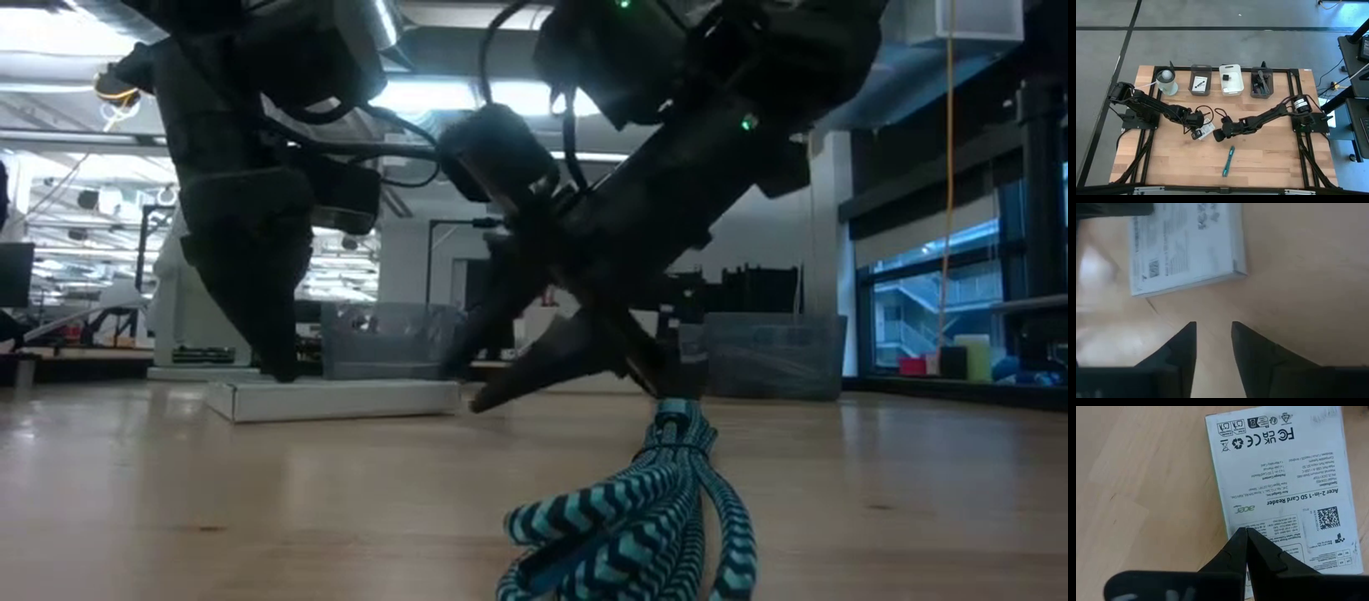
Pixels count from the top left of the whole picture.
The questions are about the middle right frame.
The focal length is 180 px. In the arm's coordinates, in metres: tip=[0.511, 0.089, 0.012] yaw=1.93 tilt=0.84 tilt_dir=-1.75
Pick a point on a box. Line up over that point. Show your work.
Box: at (1184, 243)
Where the gripper would land: (1230, 328)
Offset right in the picture ≈ -0.036 m
Offset up in the picture ≈ 0.064 m
Picture right, in the arm's axes = (cos(yaw), sin(yaw)) = (cos(1.93), sin(1.93)) = (-0.352, 0.936)
Picture up, in the arm's axes = (-sin(yaw), cos(yaw)) = (-0.936, -0.352)
Move = offset right × picture right + offset up × picture up = -0.036 × (-0.352, 0.936) + 0.064 × (-0.936, -0.352) = (-0.047, -0.056) m
New position = tip + move = (0.511, 0.089) + (-0.047, -0.056) = (0.464, 0.033) m
Length of the move = √((-0.047)² + (-0.056)²) = 0.073 m
Lined up already (within 0.02 m)? 0.073 ≥ 0.02, so no
